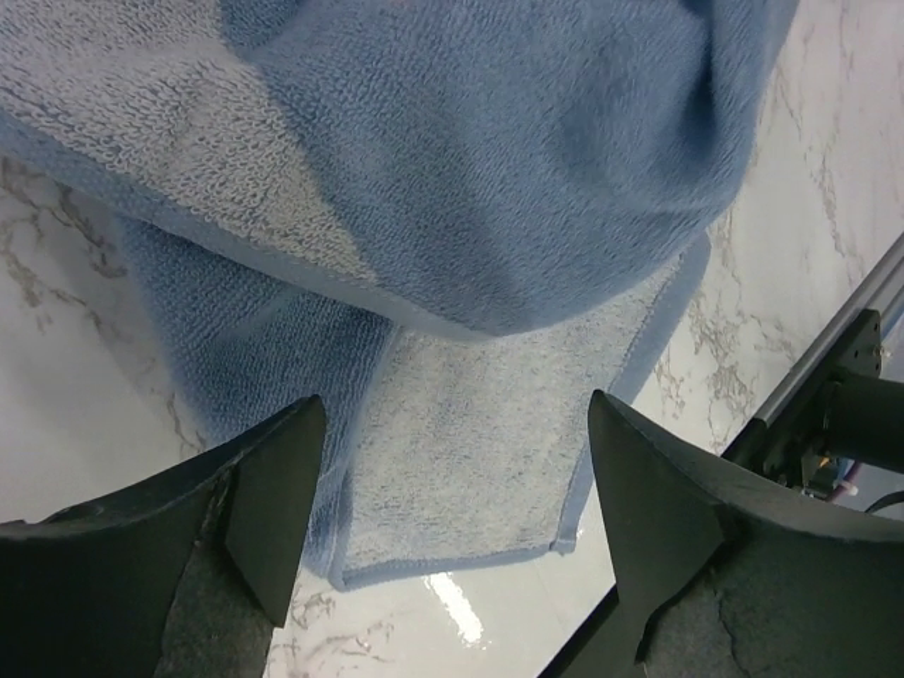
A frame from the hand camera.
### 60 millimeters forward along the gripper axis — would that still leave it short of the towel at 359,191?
No

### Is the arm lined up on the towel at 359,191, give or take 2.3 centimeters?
No

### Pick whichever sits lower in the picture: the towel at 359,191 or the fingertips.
The fingertips

